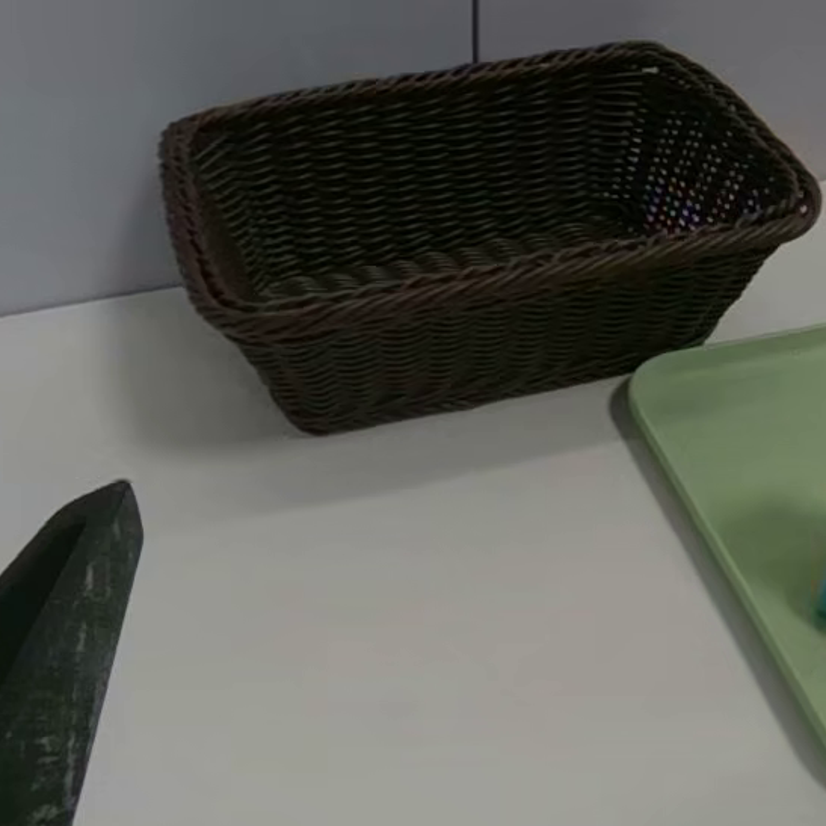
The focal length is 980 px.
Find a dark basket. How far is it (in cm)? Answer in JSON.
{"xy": [467, 231], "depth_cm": 58.7}
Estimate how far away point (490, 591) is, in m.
0.425
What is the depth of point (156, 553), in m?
0.451
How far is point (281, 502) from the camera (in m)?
0.468
